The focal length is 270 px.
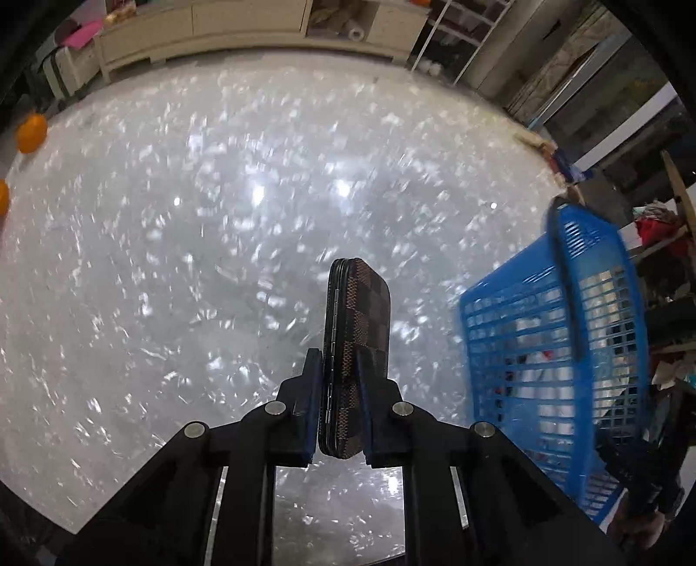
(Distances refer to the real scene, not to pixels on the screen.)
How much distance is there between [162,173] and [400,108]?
317mm

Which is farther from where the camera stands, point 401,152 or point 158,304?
point 401,152

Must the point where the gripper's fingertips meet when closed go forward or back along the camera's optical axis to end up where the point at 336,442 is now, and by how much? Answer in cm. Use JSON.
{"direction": "back", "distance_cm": 2.5}

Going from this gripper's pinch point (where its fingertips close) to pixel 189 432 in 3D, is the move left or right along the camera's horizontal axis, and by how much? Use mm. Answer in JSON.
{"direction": "left", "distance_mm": 44}

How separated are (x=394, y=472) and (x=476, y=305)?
0.163 meters

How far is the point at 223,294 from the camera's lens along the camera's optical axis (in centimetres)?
19.7

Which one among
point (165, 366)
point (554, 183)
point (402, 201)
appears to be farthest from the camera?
point (554, 183)

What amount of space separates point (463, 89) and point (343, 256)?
1.808 meters

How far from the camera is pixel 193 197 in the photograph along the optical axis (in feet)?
0.690

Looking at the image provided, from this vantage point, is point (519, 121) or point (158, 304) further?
point (519, 121)

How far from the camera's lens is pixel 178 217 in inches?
7.96

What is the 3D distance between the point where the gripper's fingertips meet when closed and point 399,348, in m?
0.102

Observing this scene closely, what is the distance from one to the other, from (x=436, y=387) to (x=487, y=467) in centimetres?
18.1

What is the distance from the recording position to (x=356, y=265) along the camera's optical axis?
0.125 m

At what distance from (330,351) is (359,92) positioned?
35.8 centimetres

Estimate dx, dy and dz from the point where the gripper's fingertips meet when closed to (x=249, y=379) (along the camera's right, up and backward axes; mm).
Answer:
(-70, -33, -54)

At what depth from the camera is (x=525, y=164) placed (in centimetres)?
36.2

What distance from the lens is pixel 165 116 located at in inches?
8.89

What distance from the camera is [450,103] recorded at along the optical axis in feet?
1.160

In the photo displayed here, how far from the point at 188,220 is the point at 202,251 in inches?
1.40

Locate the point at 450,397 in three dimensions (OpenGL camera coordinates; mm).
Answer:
(99, -99, -217)

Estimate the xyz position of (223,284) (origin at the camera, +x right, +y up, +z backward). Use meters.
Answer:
(-0.095, 0.004, -0.199)

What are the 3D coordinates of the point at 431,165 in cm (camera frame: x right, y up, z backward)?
(10.8, 15.0, -28.8)

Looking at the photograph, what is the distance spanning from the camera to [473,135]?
339 millimetres

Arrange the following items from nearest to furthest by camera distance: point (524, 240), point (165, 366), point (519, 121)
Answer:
point (165, 366) < point (524, 240) < point (519, 121)

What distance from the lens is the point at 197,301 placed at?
19.0 cm

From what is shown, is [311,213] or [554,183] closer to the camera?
[311,213]
